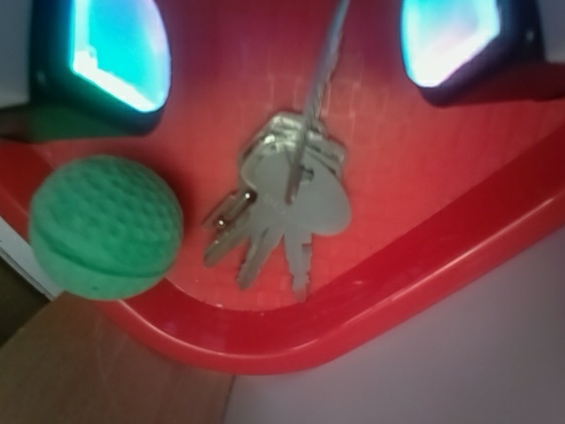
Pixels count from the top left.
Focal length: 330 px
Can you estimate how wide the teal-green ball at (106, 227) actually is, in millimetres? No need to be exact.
38 millimeters
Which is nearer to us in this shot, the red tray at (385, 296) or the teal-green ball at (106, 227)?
the teal-green ball
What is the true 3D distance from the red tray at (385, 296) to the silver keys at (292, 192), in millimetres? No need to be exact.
44 millimeters
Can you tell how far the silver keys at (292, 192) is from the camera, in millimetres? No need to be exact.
101 millimeters
